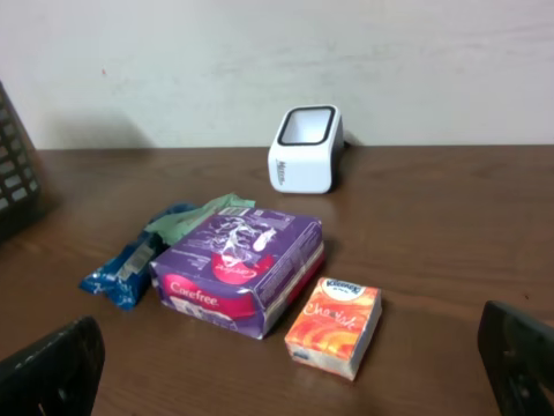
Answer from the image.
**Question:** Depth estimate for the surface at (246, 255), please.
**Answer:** Approximately 322 mm.

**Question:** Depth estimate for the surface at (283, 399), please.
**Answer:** Approximately 264 mm.

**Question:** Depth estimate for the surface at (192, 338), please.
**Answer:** Approximately 328 mm.

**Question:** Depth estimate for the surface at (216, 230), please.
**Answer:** Approximately 363 mm.

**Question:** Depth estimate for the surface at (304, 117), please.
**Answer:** Approximately 531 mm.

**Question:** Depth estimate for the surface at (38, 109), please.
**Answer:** Approximately 899 mm.

